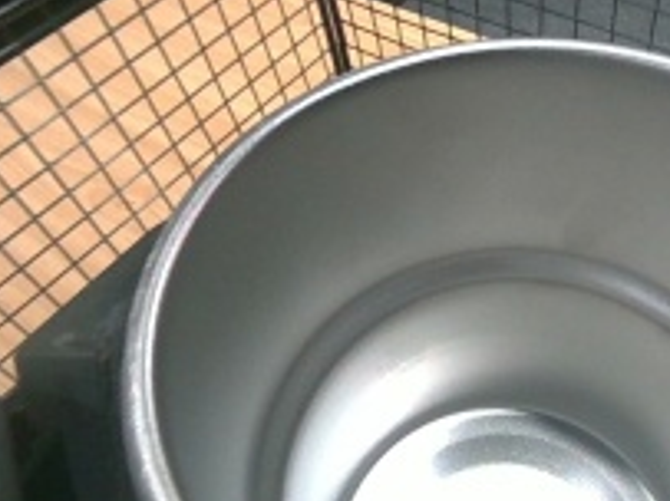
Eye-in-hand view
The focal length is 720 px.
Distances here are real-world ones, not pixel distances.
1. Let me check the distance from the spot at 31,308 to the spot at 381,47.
Roughly 0.218 m
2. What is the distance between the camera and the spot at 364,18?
Roughly 0.450 m
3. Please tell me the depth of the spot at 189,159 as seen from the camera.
Roughly 0.399 m
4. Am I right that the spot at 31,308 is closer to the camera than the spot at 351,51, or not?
Yes
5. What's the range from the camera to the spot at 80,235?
Roughly 0.383 m
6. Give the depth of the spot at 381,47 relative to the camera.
Roughly 0.403 m
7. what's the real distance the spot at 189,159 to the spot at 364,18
Roughly 0.145 m
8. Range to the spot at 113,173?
Roughly 0.408 m
